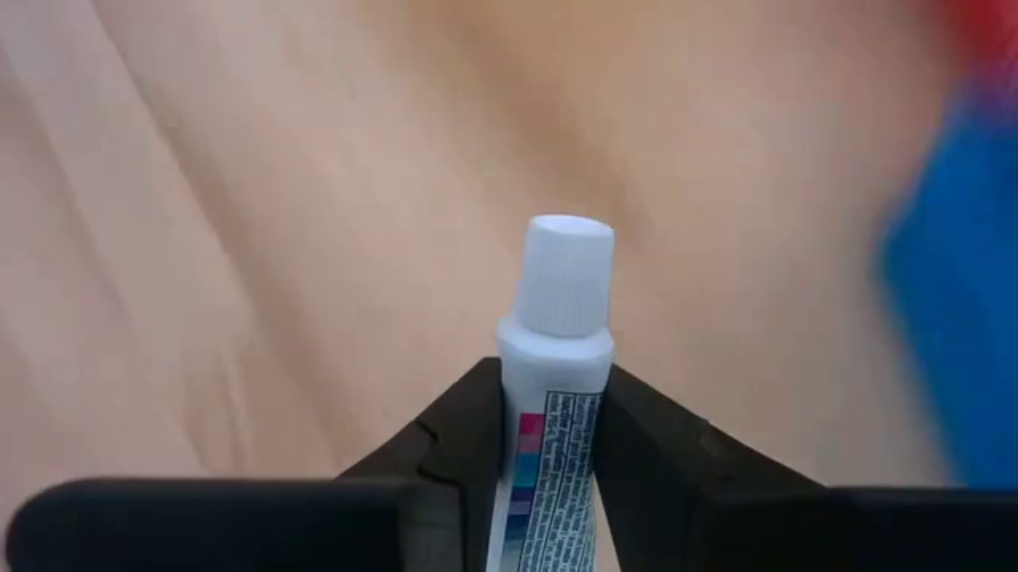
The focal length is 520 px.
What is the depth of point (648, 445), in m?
0.070
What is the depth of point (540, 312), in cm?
8.7
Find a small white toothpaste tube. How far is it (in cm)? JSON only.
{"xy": [557, 347], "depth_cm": 8.5}
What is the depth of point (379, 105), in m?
0.200
